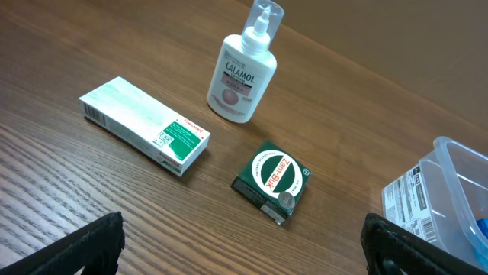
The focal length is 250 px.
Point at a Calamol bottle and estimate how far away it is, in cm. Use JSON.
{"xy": [246, 62], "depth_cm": 25.2}
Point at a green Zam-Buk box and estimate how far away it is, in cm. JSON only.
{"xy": [270, 182], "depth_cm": 24.5}
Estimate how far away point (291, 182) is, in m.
0.253
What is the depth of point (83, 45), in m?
0.317
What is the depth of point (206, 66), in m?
0.376
